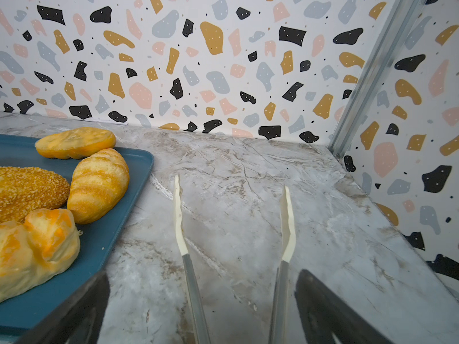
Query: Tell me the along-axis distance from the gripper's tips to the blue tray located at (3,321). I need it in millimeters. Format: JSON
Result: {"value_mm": 29}
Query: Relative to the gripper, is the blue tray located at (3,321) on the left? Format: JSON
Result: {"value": true}
